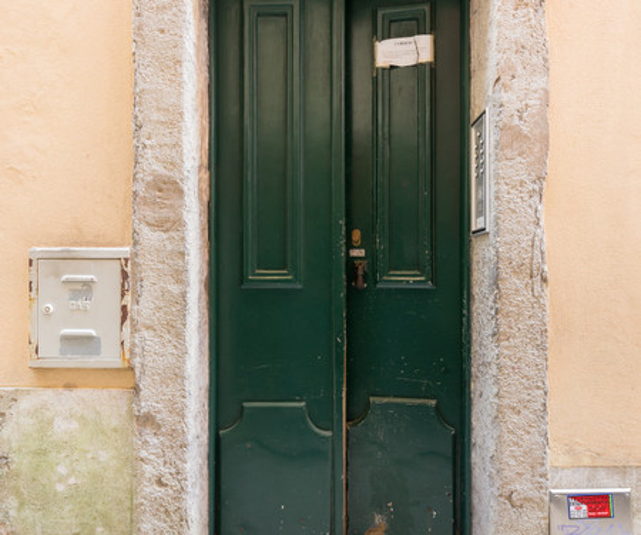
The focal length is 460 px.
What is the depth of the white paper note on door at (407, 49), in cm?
229.5
